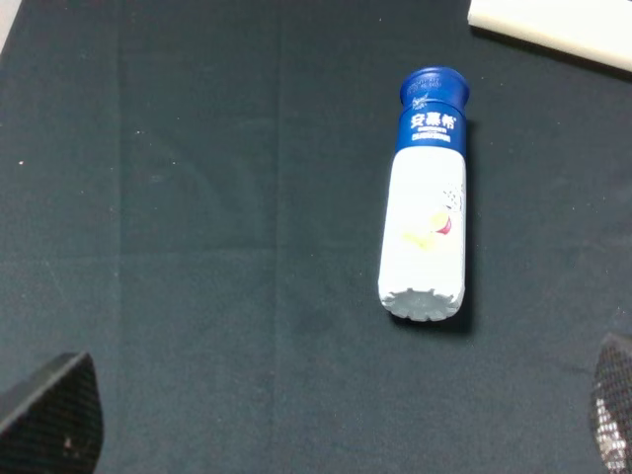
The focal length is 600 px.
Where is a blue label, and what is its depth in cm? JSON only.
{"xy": [429, 123], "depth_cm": 39.7}
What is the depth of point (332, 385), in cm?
35.0
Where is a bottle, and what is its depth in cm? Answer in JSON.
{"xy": [422, 262], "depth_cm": 34.1}
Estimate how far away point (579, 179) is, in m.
0.423
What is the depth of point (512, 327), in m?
0.368
